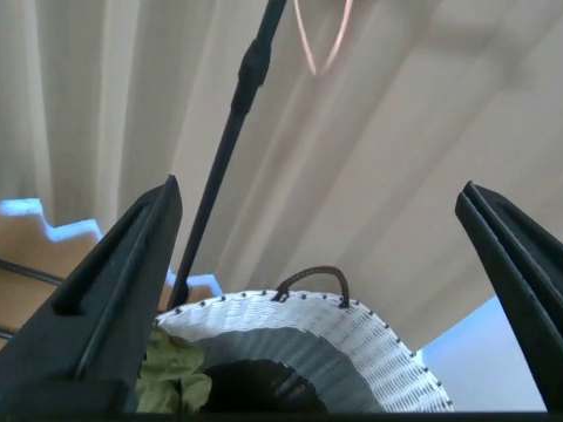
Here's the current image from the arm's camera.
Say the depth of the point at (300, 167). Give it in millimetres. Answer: Approx. 875 millimetres
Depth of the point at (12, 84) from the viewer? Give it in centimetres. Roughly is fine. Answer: Approx. 81 centimetres
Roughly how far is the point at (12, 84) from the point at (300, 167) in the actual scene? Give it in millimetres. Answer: Approx. 633 millimetres
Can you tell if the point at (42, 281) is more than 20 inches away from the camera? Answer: Yes
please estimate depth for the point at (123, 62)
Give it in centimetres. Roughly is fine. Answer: Approx. 76 centimetres
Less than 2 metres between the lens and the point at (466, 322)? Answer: Yes
